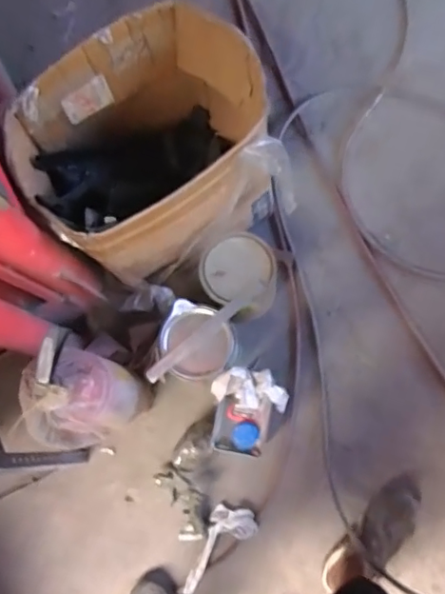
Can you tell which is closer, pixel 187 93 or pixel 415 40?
pixel 187 93

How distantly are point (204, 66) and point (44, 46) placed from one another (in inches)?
24.89

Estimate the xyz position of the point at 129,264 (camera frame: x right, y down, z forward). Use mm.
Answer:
(-186, -66, 1128)

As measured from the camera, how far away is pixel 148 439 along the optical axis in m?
1.29

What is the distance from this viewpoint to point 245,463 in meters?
1.26

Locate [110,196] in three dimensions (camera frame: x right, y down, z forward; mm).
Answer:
(-216, -196, 1091)

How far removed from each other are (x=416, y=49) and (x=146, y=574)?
1.55m

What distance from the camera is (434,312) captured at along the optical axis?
1309 mm

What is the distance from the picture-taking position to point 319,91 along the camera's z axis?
4.896ft

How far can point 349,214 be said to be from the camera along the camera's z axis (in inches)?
54.23

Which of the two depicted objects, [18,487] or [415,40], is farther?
[415,40]

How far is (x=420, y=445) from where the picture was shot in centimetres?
119.9

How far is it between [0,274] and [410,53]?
4.184 feet

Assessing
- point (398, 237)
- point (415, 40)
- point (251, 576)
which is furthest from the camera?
point (415, 40)

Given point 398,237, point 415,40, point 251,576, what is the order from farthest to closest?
point 415,40 > point 398,237 > point 251,576

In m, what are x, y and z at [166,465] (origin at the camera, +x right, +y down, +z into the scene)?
(-0.123, 0.380, 1.240)

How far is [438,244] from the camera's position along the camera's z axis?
4.326 ft

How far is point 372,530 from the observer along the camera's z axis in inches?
45.04

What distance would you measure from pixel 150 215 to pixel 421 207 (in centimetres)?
72.3

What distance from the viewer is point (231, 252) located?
1182mm

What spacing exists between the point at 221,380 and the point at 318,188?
61.1 centimetres

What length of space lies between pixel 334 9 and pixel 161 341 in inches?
42.66

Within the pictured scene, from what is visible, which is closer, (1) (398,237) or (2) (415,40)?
(1) (398,237)
